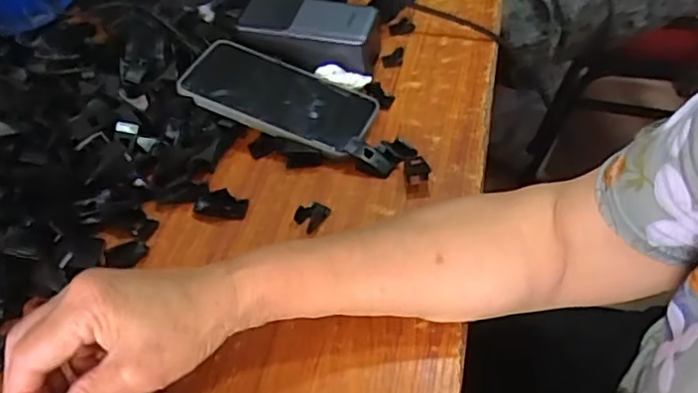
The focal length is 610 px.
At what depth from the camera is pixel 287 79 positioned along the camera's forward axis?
548mm

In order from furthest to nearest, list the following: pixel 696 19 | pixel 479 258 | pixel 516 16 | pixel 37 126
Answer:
pixel 696 19 > pixel 516 16 > pixel 37 126 > pixel 479 258

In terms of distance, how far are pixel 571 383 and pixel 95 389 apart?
32.3 cm

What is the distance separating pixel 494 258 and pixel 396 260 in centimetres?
6.0

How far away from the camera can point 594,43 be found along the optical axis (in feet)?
3.167

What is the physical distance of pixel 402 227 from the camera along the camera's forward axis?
380 mm

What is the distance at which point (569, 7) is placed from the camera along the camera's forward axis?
34.69 inches

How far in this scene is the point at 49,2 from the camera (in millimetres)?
674

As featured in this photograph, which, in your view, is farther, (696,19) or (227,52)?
(696,19)

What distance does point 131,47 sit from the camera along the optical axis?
0.562m

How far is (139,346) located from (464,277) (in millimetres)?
190

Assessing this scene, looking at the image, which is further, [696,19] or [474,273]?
[696,19]

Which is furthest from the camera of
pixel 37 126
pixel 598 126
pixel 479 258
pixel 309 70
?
pixel 598 126

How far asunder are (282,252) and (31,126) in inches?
9.34

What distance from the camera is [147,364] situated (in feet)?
1.035

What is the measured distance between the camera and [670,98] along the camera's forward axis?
4.538 ft

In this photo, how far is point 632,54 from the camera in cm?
104.3

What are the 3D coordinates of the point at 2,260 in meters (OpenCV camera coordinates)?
(-0.243, 0.045, 0.427)

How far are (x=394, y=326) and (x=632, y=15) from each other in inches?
29.22

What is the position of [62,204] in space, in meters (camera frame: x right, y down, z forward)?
(-0.216, 0.006, 0.460)

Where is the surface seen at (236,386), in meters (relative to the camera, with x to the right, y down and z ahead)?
(-0.070, 0.118, 0.378)

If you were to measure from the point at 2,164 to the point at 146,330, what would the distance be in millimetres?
209
